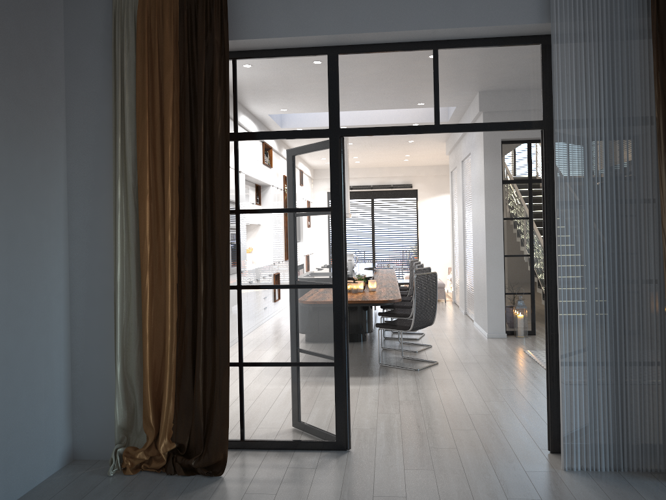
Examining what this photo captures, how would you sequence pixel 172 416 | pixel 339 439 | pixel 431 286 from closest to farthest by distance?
pixel 172 416 < pixel 339 439 < pixel 431 286

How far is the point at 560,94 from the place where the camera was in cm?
347

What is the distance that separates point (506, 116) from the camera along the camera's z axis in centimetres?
376

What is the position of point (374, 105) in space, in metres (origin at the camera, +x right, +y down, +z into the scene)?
(0.28, -0.86, 3.84)

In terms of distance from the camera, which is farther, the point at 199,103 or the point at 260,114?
the point at 260,114

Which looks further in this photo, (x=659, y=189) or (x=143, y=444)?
(x=143, y=444)

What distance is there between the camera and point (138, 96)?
12.1ft

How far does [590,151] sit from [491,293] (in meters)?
4.63

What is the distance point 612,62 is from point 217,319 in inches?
112

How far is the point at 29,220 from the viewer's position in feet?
11.1

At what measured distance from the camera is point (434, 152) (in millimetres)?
13494

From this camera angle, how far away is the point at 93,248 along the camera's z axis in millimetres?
3790

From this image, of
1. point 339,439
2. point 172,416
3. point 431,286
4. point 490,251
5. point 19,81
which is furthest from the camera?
point 490,251

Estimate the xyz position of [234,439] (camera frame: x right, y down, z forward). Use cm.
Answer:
(-67, 139, 393)

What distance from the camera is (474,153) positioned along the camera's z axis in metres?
8.67

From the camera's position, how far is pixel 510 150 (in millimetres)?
8015

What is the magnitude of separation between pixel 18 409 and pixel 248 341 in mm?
1397

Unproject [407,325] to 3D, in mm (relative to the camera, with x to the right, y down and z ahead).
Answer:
(810, 981, 6270)

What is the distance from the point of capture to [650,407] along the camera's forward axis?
3.42 meters

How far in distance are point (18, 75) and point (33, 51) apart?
0.24 metres

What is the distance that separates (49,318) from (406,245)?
1364 cm

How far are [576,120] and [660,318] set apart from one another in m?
1.27

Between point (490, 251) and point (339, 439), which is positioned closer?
point (339, 439)
